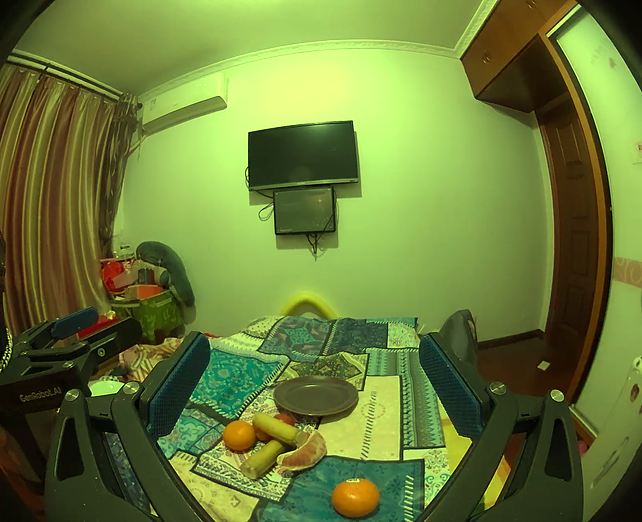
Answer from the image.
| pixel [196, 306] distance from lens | 1.8 m |
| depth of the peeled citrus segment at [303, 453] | 0.3 m |
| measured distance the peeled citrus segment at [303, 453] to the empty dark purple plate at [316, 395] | 0.2 m |
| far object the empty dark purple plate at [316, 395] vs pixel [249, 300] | Pixel [249, 300] |
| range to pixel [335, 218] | 1.6 m |
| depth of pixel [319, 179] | 1.5 m |
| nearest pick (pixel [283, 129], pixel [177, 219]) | Pixel [283, 129] |
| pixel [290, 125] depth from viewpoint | 1.5 m |
